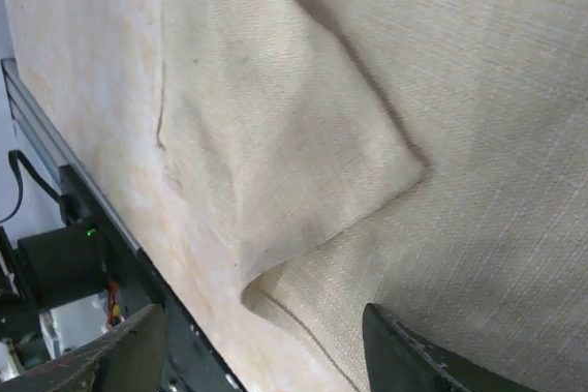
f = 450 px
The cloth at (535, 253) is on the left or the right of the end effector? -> right
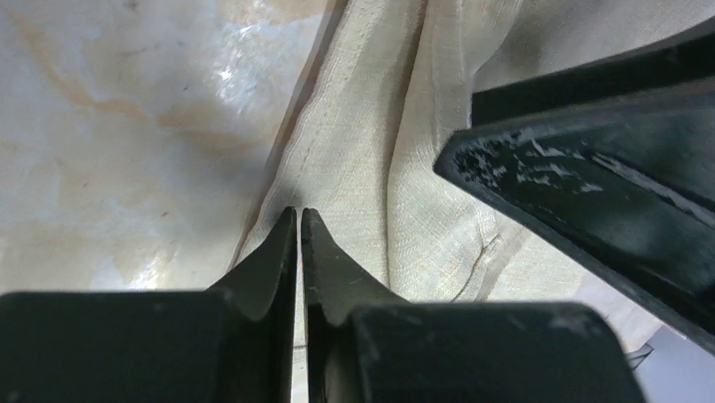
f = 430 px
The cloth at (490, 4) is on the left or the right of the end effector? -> right
